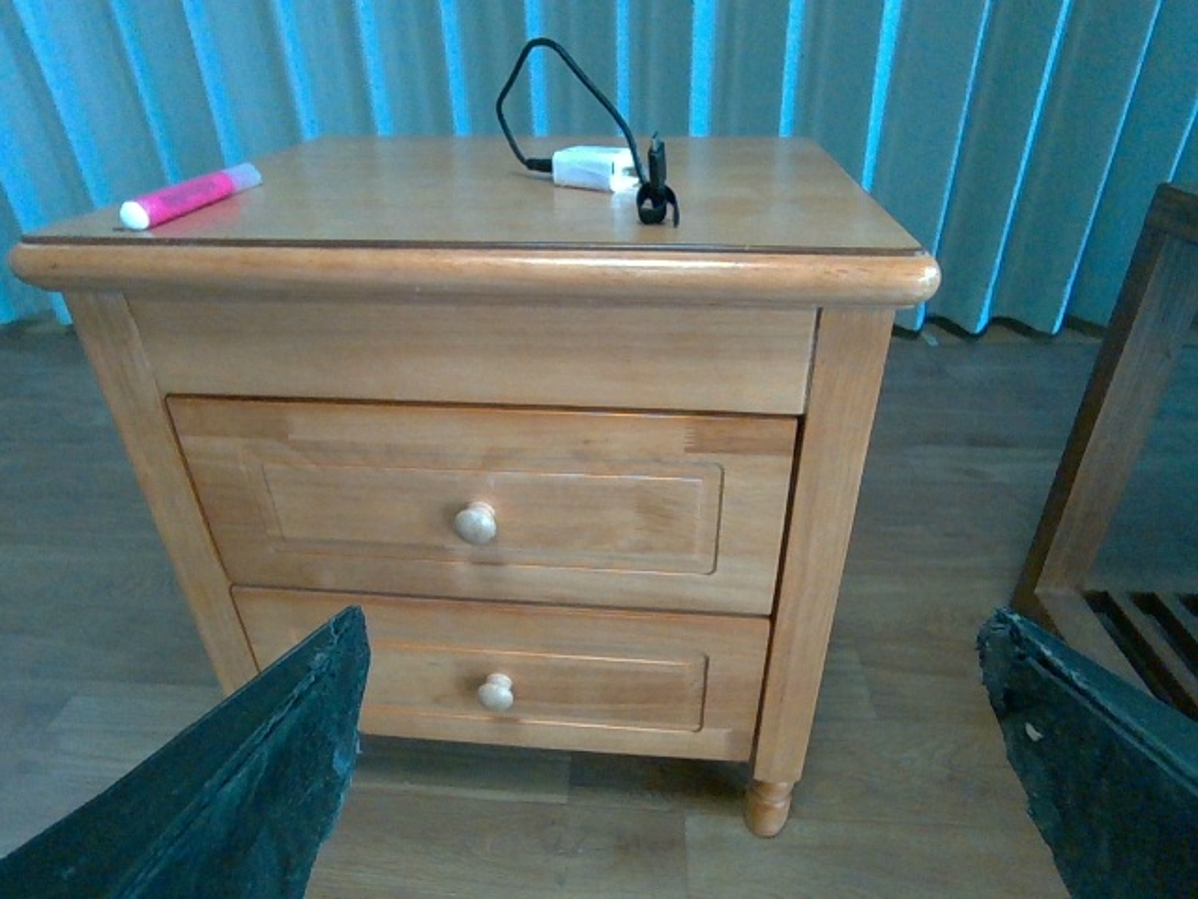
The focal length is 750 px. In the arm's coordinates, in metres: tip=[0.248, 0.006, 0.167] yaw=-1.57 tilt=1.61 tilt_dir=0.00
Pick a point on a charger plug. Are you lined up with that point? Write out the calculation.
Charger plug: pixel (596, 169)
Where the gripper would land, going straight down: below the picture
Gap right in the picture ~ -0.011 m
Gap up in the picture ~ 0.433 m
Picture right, in the arm's axes = (cos(yaw), sin(yaw)) = (cos(-1.57), sin(-1.57)) = (0.001, -1.000)
Picture up, in the arm's axes = (-sin(yaw), cos(yaw)) = (1.000, 0.001)
Move = gap right * picture right + gap up * picture up = -0.011 * (0.001, -1.000) + 0.433 * (1.000, 0.001) = (0.433, 0.011) m
Goal = tip + move = (0.248, 0.006) + (0.433, 0.011) = (0.681, 0.017) m
Length of the move = sqrt(0.433**2 + 0.011**2) = 0.433 m
Lined up (within 0.02 m)? 0.433 >= 0.02, so no
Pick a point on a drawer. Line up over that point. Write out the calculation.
Drawer: pixel (618, 506)
Where the gripper would land, going straight down: below the picture
Gap right in the picture ~ -0.002 m
Gap up in the picture ~ 0.306 m
Picture right, in the arm's axes = (cos(yaw), sin(yaw)) = (cos(-1.57), sin(-1.57)) = (0.001, -1.000)
Picture up, in the arm's axes = (-sin(yaw), cos(yaw)) = (1.000, 0.001)
Move = gap right * picture right + gap up * picture up = -0.002 * (0.001, -1.000) + 0.306 * (1.000, 0.001) = (0.306, 0.002) m
Goal = tip + move = (0.248, 0.006) + (0.306, 0.002) = (0.554, 0.008) m
Length of the move = sqrt(0.306**2 + 0.002**2) = 0.306 m
Lined up to begin with (within 0.02 m)? 0.306 >= 0.02, so no
